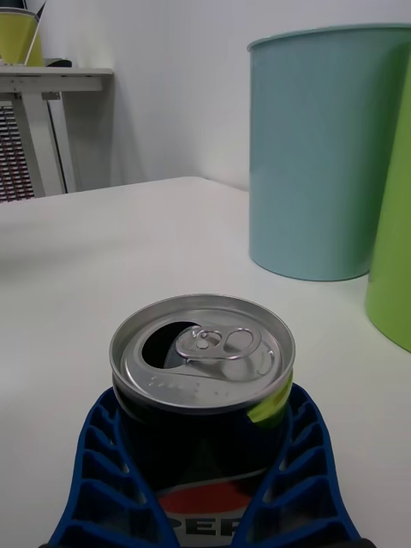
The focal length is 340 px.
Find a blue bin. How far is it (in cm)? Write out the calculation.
Position in the image: (323, 126)
Endpoints: (330, 28), (331, 280)
Size in the image = sqrt((331 - 330)^2 + (280 - 28)^2) = 252 px
True size ≈ 21.7 cm
Depth = focal length * true size / size in the image = 340 * 21.7 / 252 = 29.3 cm
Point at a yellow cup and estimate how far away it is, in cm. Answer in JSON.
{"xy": [16, 31], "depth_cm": 138.3}
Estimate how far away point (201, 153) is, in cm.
87.2
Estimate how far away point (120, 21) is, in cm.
111.4
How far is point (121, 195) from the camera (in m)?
0.73
